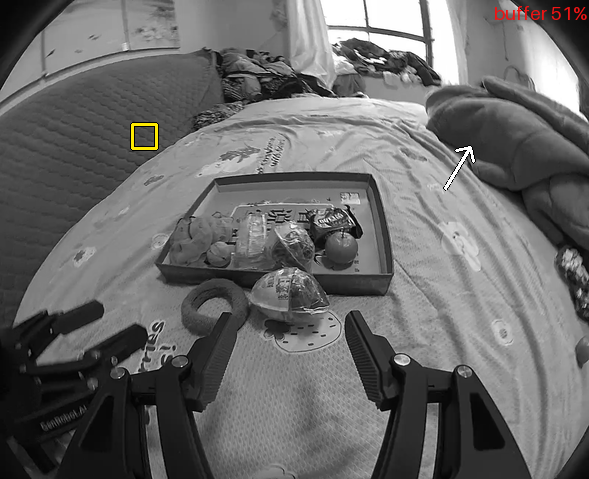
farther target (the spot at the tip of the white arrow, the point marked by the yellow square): the point marked by the yellow square
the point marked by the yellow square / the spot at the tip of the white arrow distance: 123.3 cm
